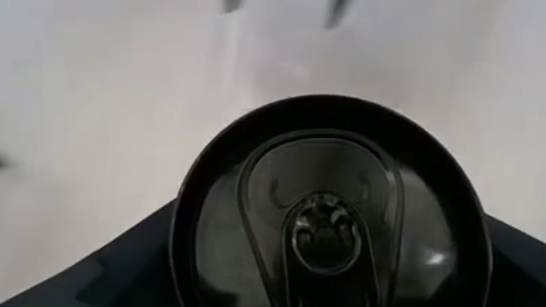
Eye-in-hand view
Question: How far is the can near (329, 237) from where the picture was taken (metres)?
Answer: 0.082

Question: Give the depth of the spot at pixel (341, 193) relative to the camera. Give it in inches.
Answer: 3.3

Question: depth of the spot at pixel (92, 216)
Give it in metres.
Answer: 0.390

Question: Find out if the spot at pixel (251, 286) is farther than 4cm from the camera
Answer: Yes.

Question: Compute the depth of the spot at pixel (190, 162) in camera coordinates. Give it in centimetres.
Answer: 39.5

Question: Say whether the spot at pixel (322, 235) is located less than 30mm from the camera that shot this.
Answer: No.

